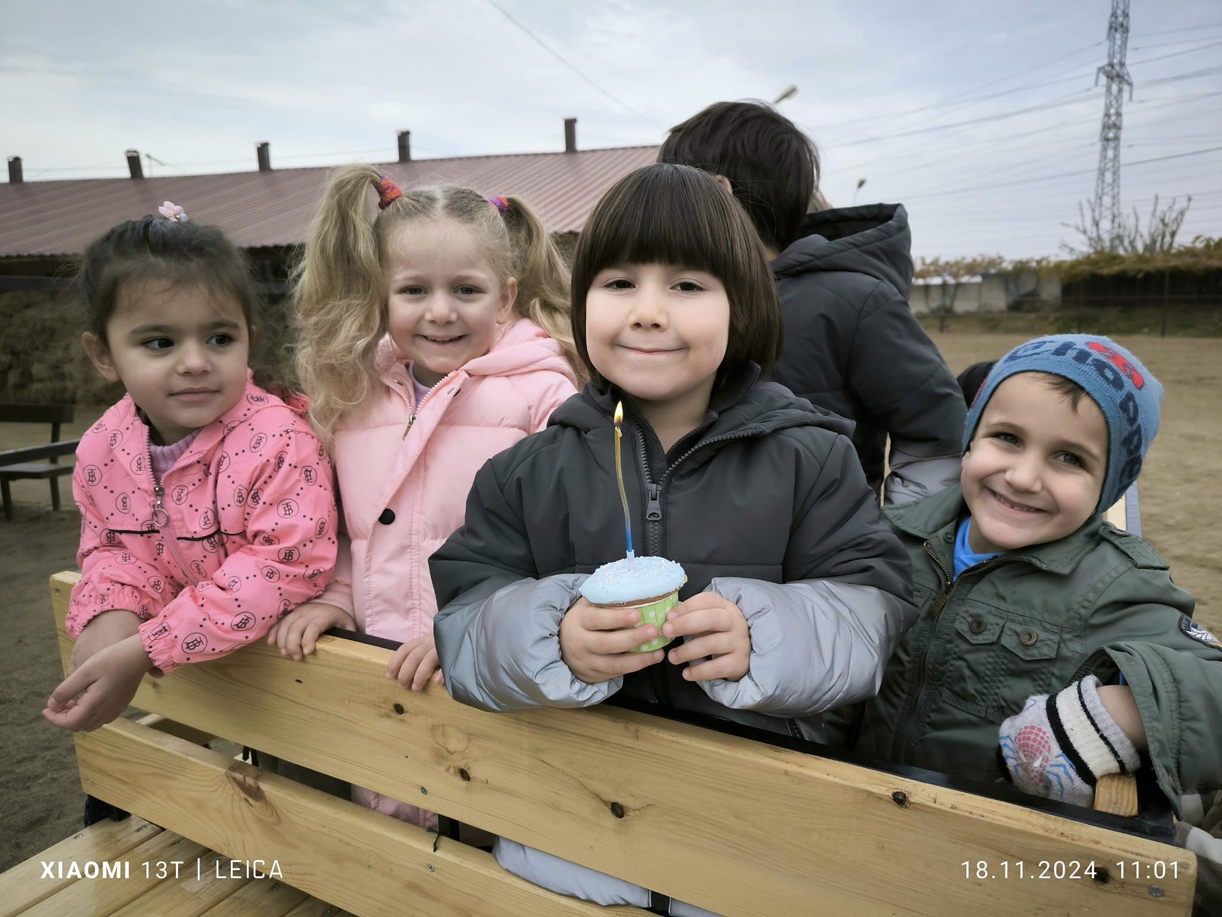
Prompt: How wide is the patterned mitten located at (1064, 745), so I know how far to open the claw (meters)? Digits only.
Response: 0.10

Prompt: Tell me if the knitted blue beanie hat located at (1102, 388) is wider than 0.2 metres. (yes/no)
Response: No

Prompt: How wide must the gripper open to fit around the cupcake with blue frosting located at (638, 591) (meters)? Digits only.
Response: 0.07

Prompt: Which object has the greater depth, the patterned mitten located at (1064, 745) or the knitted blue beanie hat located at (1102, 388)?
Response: knitted blue beanie hat

